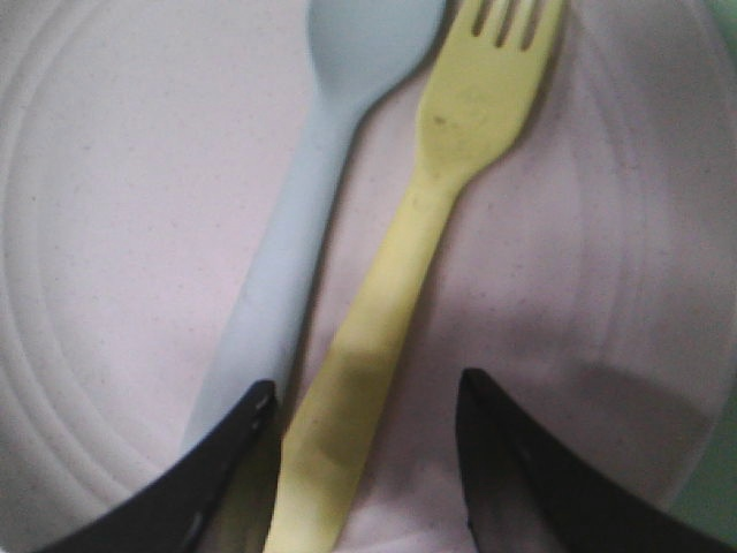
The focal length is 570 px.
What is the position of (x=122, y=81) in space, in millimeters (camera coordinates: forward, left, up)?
(150, 64, 48)

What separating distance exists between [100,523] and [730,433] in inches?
5.16

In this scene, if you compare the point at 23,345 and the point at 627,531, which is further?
the point at 23,345

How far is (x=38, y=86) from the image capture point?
14.9 centimetres

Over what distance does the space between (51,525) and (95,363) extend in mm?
39

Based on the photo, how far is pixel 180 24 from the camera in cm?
14.8

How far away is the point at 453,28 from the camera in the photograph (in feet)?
0.431

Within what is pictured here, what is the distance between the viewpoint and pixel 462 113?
0.130 metres

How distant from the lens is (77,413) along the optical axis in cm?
14.7

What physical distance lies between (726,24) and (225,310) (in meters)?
0.134

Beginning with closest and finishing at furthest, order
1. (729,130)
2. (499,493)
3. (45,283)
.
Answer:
(499,493) < (729,130) < (45,283)

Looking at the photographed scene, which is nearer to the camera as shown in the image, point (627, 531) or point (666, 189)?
point (627, 531)

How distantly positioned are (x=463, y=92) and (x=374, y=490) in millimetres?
98

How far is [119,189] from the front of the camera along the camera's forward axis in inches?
5.91

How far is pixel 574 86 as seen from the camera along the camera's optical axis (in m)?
0.135

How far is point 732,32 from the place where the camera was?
128 mm

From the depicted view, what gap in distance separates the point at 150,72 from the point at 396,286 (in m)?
0.086

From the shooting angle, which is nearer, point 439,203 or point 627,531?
point 627,531

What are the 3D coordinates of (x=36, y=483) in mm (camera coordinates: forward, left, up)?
(140, 81, -54)

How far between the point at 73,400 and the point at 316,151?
0.294ft

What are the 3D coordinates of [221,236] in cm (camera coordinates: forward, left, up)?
(14.4, 3.6, 0.7)

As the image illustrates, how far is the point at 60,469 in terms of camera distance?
0.143 metres

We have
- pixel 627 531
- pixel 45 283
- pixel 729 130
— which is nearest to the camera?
pixel 627 531
